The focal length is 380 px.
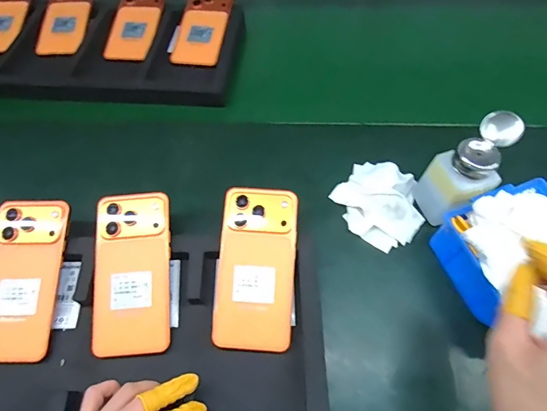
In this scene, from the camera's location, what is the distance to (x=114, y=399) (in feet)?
1.017

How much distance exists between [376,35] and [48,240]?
70.6 centimetres

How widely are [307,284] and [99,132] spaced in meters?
0.372

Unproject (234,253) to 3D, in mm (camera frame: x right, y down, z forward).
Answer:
(-40, 50, 388)

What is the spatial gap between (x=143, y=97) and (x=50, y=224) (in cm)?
24.7

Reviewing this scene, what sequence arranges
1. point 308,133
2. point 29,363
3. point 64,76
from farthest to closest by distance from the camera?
point 64,76
point 308,133
point 29,363

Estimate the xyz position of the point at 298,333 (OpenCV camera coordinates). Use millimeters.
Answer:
(24, 125, 366)

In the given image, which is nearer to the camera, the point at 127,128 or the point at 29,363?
the point at 29,363

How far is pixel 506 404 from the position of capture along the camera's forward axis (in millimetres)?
247

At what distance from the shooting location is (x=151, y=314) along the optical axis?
0.375 meters

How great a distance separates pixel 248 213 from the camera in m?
0.400

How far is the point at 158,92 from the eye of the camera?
561mm

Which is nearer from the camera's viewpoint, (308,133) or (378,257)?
(378,257)

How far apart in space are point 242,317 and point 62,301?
0.640 ft

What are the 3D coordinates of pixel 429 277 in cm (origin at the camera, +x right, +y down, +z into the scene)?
(17.3, 8.0, 42.2)

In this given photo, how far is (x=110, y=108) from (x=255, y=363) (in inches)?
16.40

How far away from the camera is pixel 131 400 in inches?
11.89

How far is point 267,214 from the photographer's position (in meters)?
0.399

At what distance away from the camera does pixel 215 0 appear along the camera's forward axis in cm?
61.4

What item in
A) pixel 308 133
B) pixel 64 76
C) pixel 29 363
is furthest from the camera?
pixel 64 76

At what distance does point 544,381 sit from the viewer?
23.5cm

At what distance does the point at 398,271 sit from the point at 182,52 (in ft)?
1.482

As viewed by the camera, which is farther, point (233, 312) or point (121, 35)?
point (121, 35)
